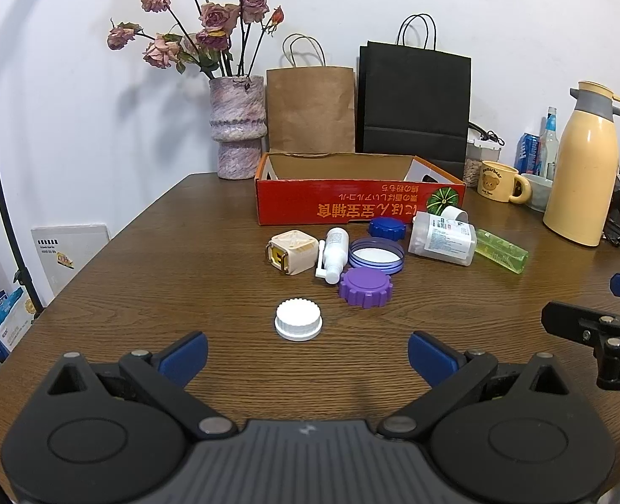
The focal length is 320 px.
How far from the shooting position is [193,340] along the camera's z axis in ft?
0.417

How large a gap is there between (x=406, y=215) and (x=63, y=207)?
3.588 feet

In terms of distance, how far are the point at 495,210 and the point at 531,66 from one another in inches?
21.40

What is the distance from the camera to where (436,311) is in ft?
0.956

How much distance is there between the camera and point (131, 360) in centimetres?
8.3

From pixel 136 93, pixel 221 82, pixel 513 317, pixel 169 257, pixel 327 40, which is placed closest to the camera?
pixel 513 317

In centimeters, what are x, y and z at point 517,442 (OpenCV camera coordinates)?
(4.2, 3.8, 4.4)

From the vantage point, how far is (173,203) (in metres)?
0.573

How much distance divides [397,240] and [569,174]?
1.279 ft

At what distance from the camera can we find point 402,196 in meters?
0.461

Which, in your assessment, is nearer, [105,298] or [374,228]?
[105,298]

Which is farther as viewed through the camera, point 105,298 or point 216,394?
point 105,298

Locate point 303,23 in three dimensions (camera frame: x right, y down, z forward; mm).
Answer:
(-17, -569, 635)

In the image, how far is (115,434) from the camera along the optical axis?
4.7 cm

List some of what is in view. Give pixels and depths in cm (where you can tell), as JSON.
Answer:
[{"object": "green bottle", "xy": [502, 255], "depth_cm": 36.1}, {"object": "purple cap", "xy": [365, 287], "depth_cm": 29.9}, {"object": "blue-rimmed lid", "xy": [377, 258]}, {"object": "white spray bottle", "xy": [335, 249], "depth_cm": 35.1}, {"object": "red cardboard box", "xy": [353, 202], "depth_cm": 46.1}, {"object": "beige cube", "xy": [292, 252], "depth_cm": 33.6}]

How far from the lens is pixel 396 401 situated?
201 mm

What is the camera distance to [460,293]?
0.318 metres

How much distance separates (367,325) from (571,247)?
1.549 feet
